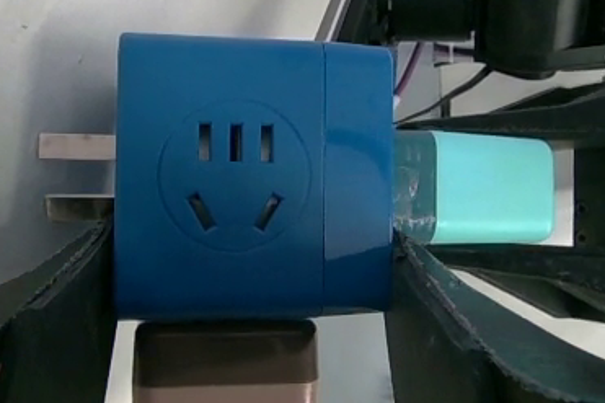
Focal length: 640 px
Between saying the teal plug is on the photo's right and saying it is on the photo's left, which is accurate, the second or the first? the first
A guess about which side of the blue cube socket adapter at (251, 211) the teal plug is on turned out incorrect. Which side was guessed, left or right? left
